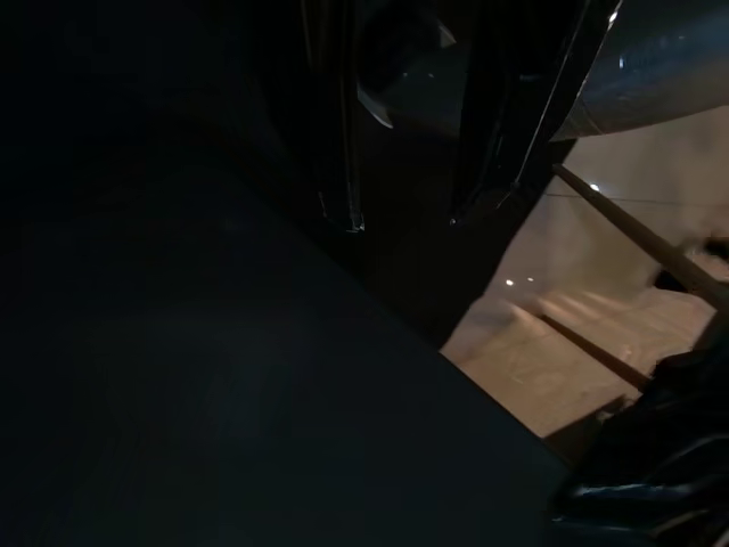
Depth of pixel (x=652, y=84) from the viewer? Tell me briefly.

Looking through the camera, pixel (x=652, y=84) is about 10.4 in away.

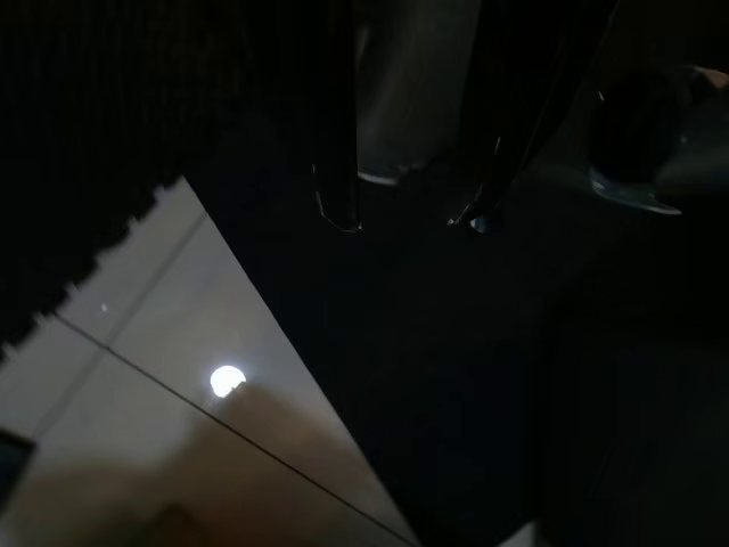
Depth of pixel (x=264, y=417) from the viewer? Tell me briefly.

Looking through the camera, pixel (x=264, y=417) is about 25.6 in away.

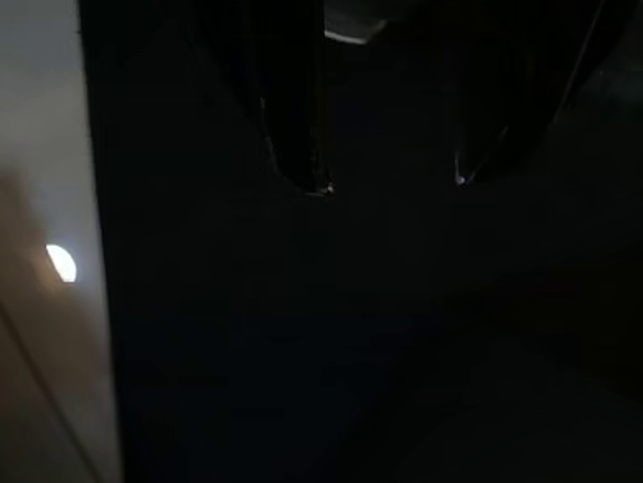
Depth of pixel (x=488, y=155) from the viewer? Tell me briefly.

Looking through the camera, pixel (x=488, y=155) is about 3.9 in away.

